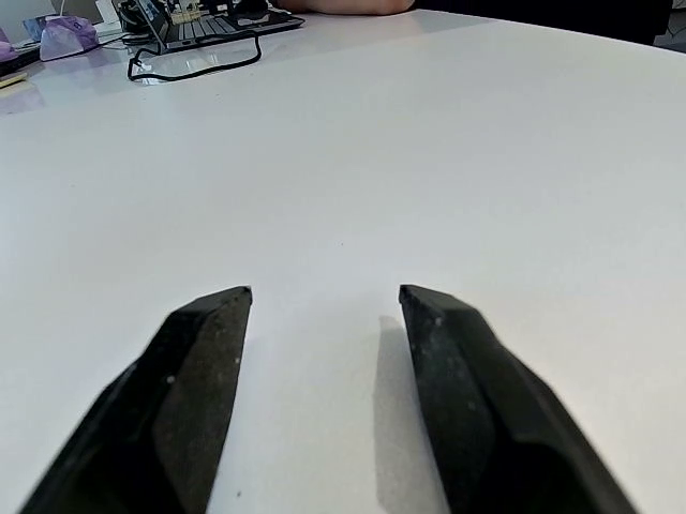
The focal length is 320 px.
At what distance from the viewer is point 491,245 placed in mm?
138

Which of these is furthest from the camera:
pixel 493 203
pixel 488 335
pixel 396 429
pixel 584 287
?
pixel 493 203

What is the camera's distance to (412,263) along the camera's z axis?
0.443ft

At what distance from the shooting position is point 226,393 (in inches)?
3.18

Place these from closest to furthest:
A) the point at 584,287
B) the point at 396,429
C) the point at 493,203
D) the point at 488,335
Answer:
the point at 488,335, the point at 396,429, the point at 584,287, the point at 493,203

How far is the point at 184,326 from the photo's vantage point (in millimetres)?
70

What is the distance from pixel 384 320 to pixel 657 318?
0.289 ft

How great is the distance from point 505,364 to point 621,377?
2.39 inches

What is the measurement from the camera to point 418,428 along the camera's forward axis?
87mm

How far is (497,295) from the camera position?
119 millimetres

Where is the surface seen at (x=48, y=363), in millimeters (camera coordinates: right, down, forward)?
(-104, 32, 117)

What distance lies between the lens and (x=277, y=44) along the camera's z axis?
0.51m

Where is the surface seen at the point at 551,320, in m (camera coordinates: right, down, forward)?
(0.072, 0.015, 0.108)

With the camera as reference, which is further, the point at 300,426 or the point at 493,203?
the point at 493,203

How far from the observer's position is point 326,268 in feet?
0.45

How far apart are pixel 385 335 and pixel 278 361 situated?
0.121ft

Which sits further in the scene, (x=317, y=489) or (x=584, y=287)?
(x=584, y=287)

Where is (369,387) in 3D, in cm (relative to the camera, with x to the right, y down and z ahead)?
(1.0, 3.3, 9.7)

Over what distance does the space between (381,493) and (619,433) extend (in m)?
0.06

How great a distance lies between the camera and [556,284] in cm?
12.0

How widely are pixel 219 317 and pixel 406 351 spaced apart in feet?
0.20

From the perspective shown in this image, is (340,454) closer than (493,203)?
Yes

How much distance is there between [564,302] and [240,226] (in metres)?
0.14
